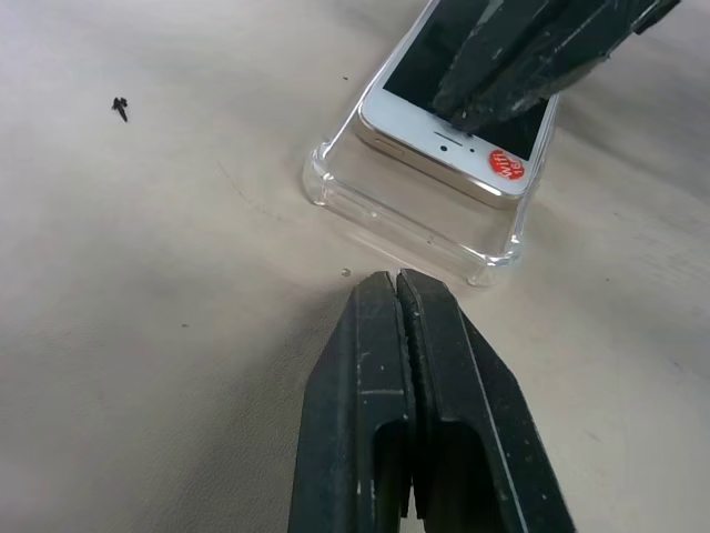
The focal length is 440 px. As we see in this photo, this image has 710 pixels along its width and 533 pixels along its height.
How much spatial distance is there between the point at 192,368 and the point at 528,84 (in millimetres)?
103

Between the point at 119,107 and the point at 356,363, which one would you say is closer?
the point at 356,363

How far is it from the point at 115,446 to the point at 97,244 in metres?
0.045

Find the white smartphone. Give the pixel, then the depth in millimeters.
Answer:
(438, 138), 123 millimeters

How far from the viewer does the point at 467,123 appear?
0.122 m

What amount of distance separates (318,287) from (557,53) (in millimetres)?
79

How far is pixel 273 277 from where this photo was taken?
10.4 centimetres

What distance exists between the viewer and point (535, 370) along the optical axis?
0.106m

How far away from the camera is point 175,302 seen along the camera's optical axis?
0.096 metres

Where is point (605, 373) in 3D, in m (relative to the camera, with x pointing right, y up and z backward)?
(0.063, -0.027, -0.109)

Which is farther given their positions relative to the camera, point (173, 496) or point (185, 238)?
point (185, 238)

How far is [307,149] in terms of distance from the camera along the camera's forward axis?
4.82 inches

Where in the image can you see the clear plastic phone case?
[404,222]

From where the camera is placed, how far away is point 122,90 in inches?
4.71

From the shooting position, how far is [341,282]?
0.351ft

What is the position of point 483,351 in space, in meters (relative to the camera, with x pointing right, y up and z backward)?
(0.020, -0.013, -0.068)

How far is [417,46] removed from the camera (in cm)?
13.8

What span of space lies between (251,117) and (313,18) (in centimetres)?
5.6
